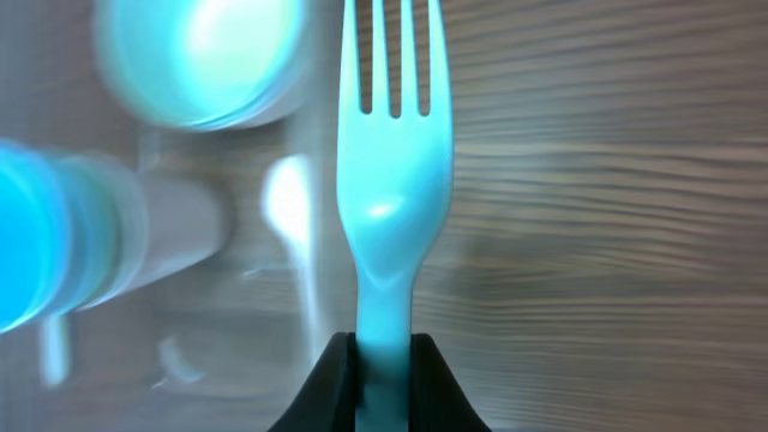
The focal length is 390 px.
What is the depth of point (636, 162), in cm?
20.9
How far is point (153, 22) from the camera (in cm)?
24.7
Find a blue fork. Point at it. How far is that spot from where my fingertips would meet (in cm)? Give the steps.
Where the fingertips would meet: pixel (379, 357), depth ≈ 9.5 cm
Blue fork: pixel (396, 150), depth ≈ 8.8 cm
Ahead = object depth - fingertip depth = 8.8 - 9.5 = -0.7 cm
Right of the fingertips ≈ 0.4 cm
Down from the fingertips ≈ -4.9 cm
Distance = √(ahead² + right² + down²) = √((-0.7)² + 0.4² + (-4.9)²) = 5.0 cm
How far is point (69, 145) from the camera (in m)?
0.31
